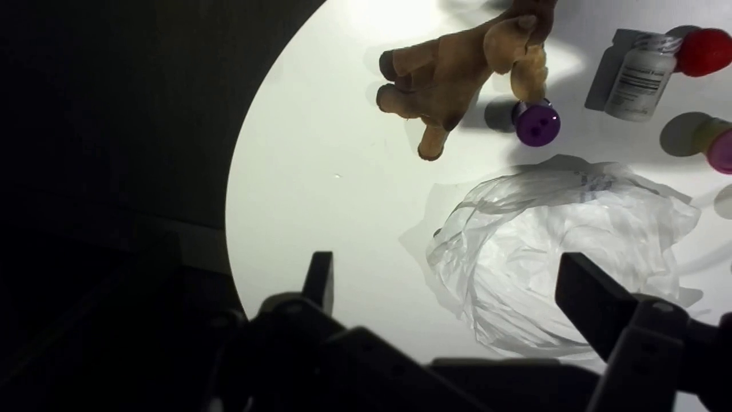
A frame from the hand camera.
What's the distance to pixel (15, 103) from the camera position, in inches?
Close to 62.5 in.
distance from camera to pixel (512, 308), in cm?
Its depth is about 60.6 cm.
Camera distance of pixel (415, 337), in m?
Its depth is about 0.700 m.
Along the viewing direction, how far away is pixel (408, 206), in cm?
The depth is 58.9 cm.
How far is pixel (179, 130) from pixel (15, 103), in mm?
approx 682 mm
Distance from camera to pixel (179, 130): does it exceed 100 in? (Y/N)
N
